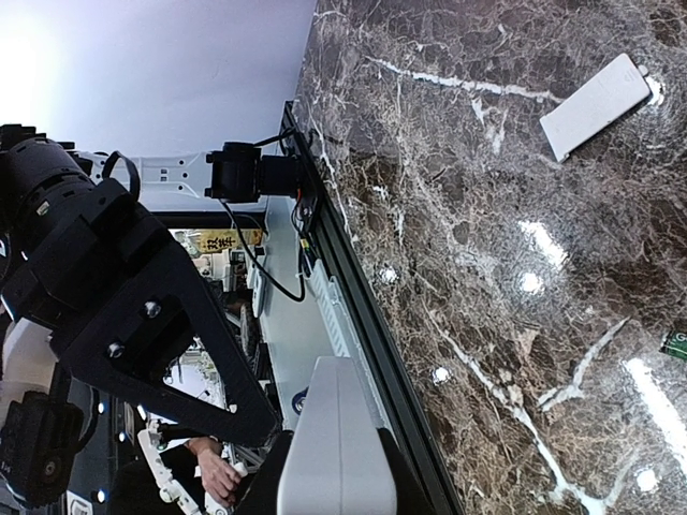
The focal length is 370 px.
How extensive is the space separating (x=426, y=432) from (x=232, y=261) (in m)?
1.20

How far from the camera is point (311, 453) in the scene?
6.5cm

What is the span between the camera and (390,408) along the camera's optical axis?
0.32 metres

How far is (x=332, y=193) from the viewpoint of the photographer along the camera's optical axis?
455 mm

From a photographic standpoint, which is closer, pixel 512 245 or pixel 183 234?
pixel 512 245

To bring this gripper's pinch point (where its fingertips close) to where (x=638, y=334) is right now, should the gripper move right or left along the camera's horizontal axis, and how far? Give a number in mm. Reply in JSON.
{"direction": "right", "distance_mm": 131}

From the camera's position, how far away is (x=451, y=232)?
244mm

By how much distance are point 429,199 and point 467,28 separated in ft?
0.43

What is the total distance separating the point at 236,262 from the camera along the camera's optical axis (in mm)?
1369

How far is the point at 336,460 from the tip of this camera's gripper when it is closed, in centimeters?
3.5

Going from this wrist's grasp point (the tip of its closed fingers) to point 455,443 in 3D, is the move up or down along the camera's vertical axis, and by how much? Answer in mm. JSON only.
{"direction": "down", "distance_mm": 82}

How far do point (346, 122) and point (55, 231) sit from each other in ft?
1.18

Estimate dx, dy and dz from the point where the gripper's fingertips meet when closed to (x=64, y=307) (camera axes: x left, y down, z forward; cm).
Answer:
(9.7, -3.4, 1.4)

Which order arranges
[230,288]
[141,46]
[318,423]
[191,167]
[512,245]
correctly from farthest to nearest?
[230,288] → [141,46] → [191,167] → [512,245] → [318,423]

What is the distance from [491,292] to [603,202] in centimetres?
9.1

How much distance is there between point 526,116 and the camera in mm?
175

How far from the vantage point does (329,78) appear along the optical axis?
46.3cm

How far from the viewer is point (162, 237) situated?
0.12 meters

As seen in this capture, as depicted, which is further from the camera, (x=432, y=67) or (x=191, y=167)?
(x=191, y=167)

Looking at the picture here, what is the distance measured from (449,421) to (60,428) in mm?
243

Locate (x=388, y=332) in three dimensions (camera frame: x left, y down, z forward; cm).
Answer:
(-5.0, 6.8, 33.1)

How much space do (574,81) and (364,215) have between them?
0.830ft

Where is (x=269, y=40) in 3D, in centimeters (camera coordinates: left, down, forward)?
(11.3, -38.8, 57.1)

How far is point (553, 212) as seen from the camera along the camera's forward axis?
16.5cm

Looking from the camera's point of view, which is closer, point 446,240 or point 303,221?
point 446,240

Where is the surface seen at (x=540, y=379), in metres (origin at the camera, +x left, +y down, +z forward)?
(-0.112, 0.065, 0.170)

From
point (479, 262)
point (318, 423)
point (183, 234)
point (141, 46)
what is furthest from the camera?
point (183, 234)
